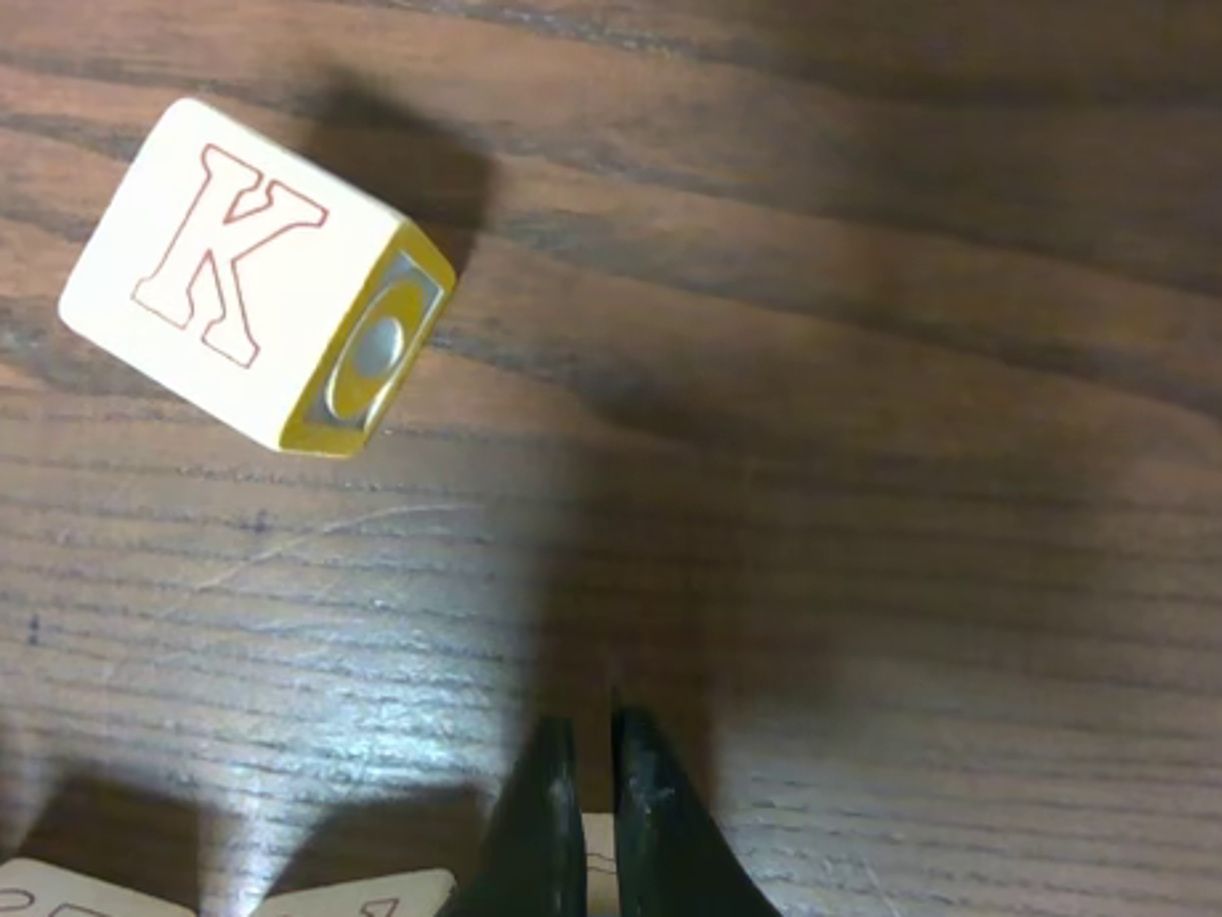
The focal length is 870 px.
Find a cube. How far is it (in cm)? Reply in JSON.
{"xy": [259, 283], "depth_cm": 9.3}
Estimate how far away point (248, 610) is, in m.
0.124
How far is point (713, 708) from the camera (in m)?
0.119
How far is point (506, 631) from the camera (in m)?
0.121
